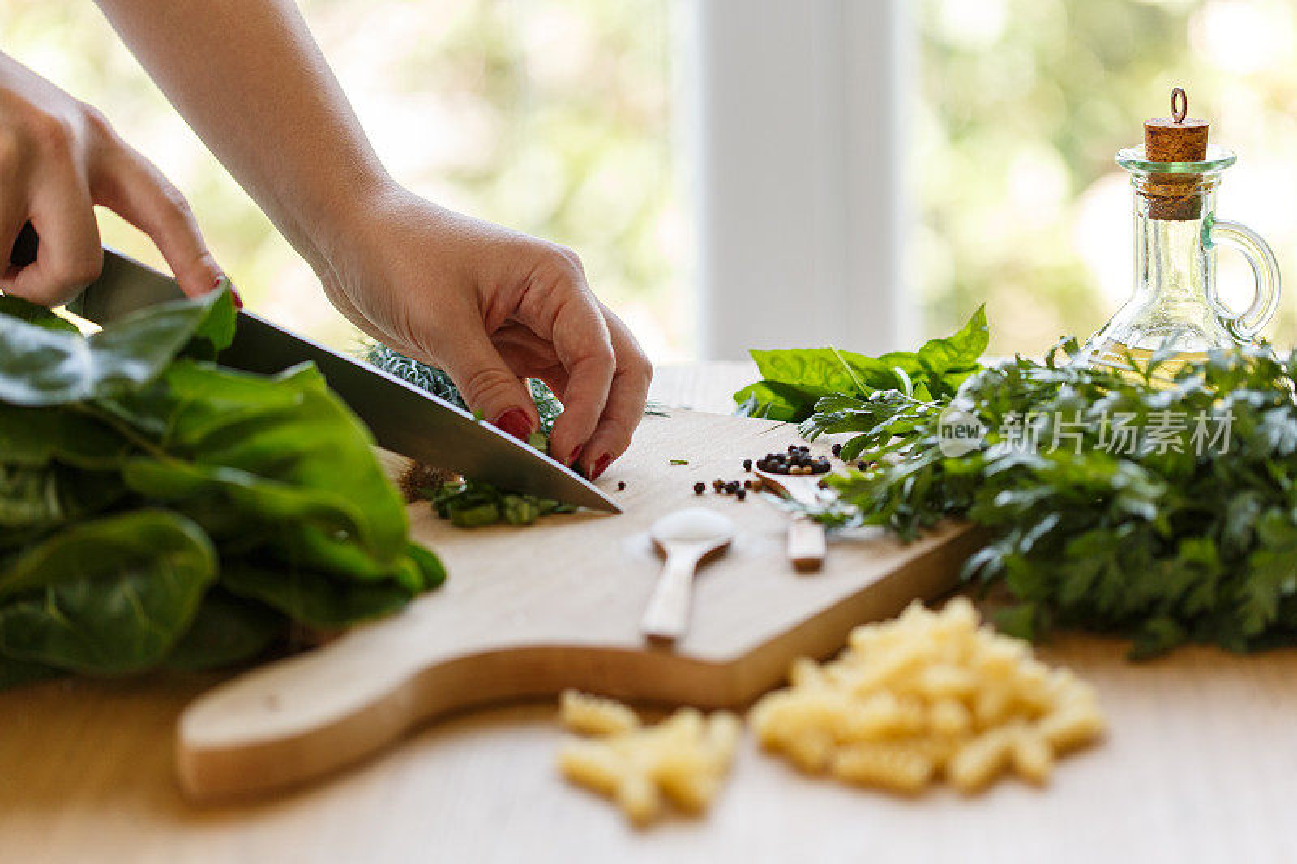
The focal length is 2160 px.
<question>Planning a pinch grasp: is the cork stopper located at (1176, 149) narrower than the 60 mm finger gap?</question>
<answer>Yep.</answer>
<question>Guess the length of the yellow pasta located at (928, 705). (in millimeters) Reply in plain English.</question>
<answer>Roughly 118 mm at its longest.</answer>
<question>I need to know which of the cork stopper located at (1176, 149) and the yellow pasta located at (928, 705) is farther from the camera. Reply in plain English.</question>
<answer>My answer is the cork stopper.</answer>
